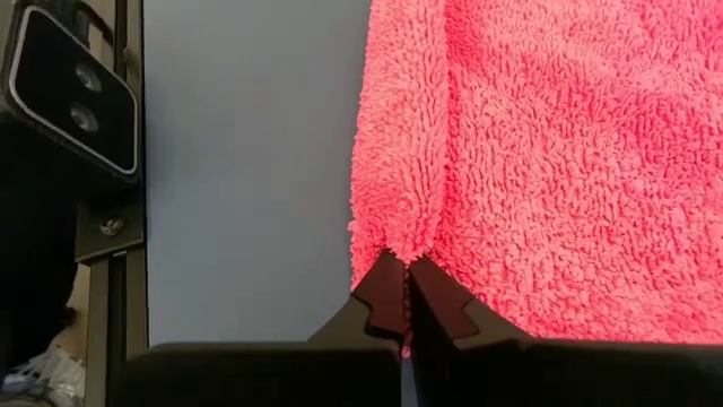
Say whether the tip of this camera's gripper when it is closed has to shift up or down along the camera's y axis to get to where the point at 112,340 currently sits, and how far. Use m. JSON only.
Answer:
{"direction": "down", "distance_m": 0.026}

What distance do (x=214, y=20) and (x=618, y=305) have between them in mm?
205

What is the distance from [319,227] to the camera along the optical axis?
127mm

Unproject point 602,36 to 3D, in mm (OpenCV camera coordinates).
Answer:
(95, -66, 143)

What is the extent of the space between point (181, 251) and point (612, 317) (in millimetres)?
138

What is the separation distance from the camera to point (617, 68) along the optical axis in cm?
13.6

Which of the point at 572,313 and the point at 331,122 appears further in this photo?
the point at 331,122

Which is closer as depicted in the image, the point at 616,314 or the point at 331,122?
the point at 616,314

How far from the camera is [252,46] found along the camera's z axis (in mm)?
169

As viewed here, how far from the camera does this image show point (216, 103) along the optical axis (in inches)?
6.13

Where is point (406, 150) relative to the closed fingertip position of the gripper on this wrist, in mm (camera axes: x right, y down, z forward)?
(3, -36, 7)

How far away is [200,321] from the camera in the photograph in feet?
0.384

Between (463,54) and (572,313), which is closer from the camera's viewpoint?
(572,313)

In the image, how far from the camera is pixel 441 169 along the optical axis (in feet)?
0.379

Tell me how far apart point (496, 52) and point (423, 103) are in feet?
0.152

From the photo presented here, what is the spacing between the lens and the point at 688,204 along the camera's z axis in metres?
0.115

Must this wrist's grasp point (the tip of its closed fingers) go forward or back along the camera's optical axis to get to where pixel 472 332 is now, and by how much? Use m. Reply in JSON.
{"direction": "back", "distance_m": 0.049}

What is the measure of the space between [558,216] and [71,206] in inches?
6.55

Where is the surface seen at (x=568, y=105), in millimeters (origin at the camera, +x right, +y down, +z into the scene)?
(75, -36, 132)

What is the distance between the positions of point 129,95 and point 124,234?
55 millimetres

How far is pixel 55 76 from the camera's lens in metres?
0.108

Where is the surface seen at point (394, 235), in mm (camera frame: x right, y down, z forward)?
(9, 9, 105)

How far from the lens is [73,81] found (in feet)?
0.376

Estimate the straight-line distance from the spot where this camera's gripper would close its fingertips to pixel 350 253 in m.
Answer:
0.018

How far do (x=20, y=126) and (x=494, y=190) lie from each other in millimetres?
136
